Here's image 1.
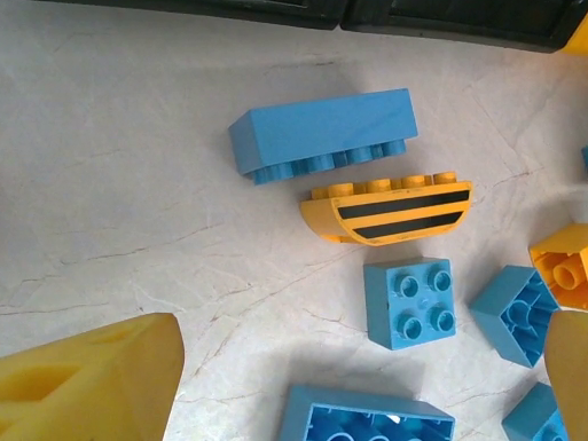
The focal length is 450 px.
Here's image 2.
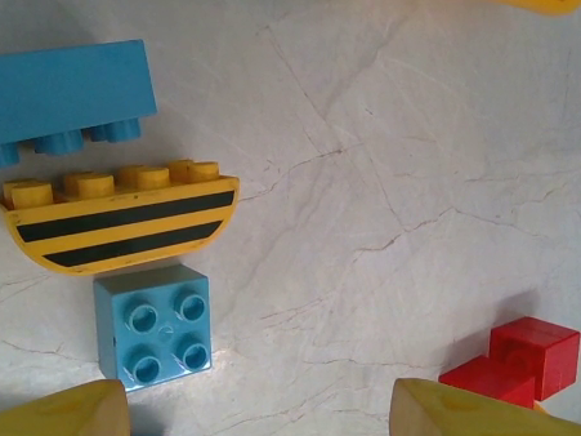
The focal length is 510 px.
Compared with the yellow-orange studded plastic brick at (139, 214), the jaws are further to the right in the image.
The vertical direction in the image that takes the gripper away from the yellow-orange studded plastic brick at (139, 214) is down.
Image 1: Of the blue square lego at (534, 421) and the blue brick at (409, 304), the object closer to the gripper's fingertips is the blue brick.
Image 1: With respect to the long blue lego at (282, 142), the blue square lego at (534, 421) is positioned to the right in the frame.
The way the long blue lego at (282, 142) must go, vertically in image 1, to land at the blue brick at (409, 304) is down.
